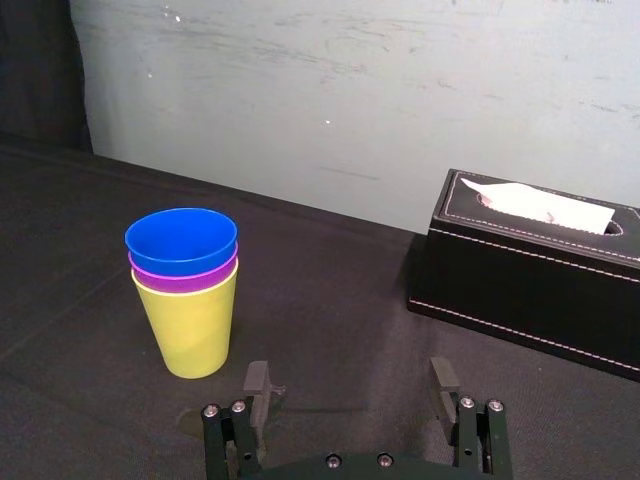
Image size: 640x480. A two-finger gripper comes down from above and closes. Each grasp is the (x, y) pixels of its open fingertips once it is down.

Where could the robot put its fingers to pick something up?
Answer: [[112, 279], [253, 262]]

